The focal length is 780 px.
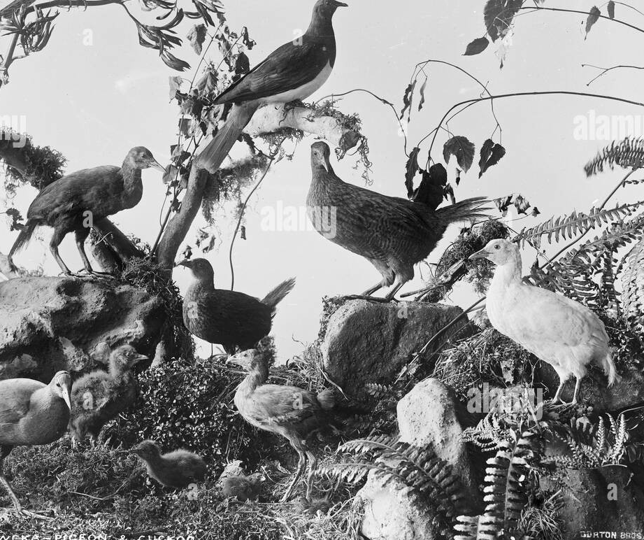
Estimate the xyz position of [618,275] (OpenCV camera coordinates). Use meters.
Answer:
(0.94, 0.02, 2.51)

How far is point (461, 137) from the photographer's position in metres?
2.55

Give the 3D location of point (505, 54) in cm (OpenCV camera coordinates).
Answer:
(60, -70, 256)

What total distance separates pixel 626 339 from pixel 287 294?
1.07 meters

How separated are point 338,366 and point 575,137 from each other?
108 centimetres

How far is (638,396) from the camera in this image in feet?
7.88

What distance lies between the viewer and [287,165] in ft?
8.54

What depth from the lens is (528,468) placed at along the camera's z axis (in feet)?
7.29

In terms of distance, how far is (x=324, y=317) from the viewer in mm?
2531

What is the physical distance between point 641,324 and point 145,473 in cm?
161

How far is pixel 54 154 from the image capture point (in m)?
2.63

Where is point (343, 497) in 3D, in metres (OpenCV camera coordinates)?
(0.07, 0.69, 2.39)

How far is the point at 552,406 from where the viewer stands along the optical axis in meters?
2.38

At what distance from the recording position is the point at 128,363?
2486 millimetres

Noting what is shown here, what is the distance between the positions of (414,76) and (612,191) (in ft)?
2.45

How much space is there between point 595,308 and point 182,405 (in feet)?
4.40

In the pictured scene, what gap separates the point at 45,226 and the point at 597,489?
6.27 ft

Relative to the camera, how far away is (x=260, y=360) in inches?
97.8
